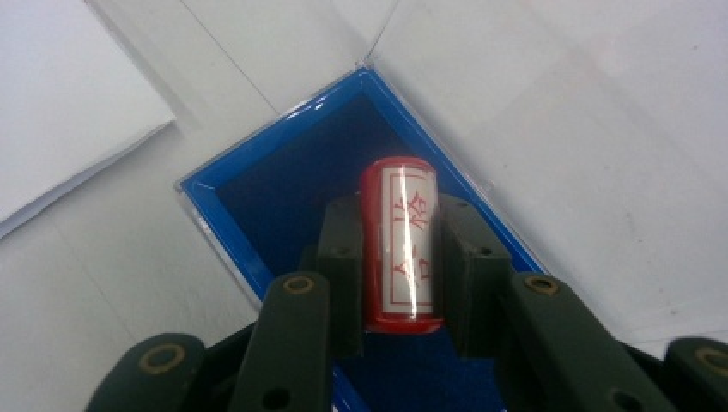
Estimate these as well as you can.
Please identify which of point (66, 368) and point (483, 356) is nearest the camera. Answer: point (483, 356)
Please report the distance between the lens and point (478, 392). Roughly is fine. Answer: 121 mm
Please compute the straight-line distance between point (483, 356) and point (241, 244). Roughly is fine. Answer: 83 mm
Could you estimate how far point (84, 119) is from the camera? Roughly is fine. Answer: 137 mm
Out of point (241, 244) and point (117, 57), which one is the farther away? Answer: point (117, 57)
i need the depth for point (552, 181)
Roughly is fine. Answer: 158 mm
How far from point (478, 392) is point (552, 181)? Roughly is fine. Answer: 91 mm
